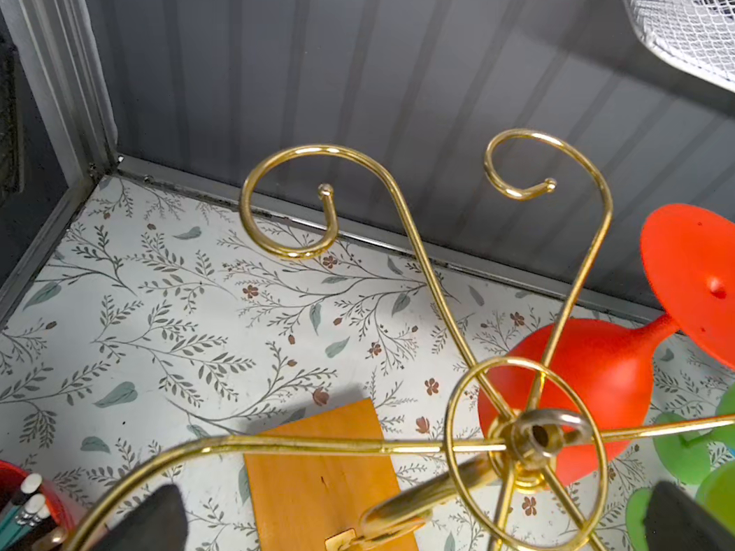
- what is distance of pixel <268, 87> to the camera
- Roughly 18.8 in.
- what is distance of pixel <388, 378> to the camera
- Roughly 19.7 in.
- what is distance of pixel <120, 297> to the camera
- Roughly 19.0 in.
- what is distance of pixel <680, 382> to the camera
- Roughly 22.7 in.
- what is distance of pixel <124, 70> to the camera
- Roughly 19.4 in.
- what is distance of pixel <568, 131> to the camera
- Roughly 17.7 in.
